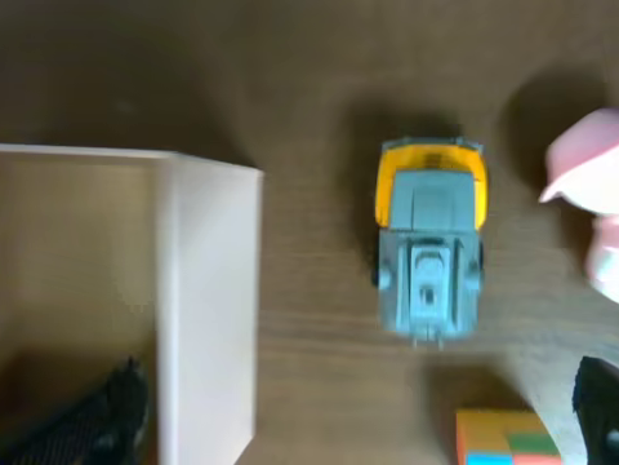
How far is the box at (101, 238) beyond where the jaws currently end, along the gripper axis? Report lengths in mm. Digits only. 191
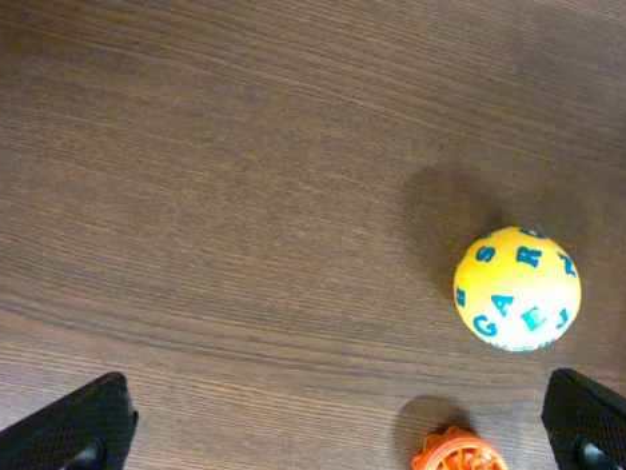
How far is the small orange ridged toy at (458, 458) beyond where the jaws currently end, along the gripper axis? Report lengths in mm. Digits only. 93
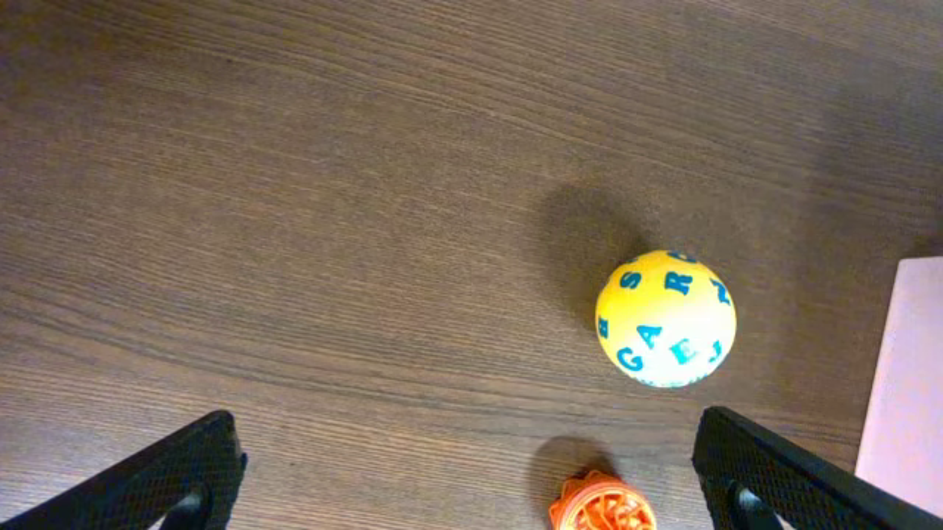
How far is the yellow ball at (666, 311) beyond where the jaws currently end, along the gripper axis? Report lengths in mm. Digits only. 110
